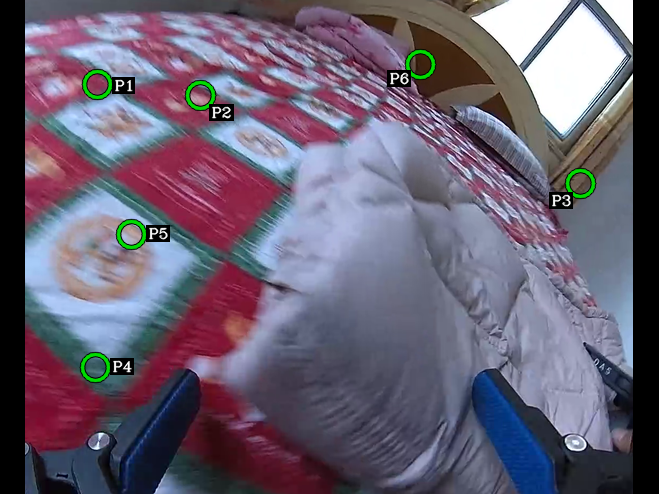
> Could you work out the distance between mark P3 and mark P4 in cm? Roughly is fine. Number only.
214
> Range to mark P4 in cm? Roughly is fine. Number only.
9
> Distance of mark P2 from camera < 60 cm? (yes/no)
Yes.
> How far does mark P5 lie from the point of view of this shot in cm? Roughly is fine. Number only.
15
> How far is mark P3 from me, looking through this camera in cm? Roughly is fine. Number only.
149
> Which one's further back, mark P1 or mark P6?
mark P6
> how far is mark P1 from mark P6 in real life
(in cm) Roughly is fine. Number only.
167
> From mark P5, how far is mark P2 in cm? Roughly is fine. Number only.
21
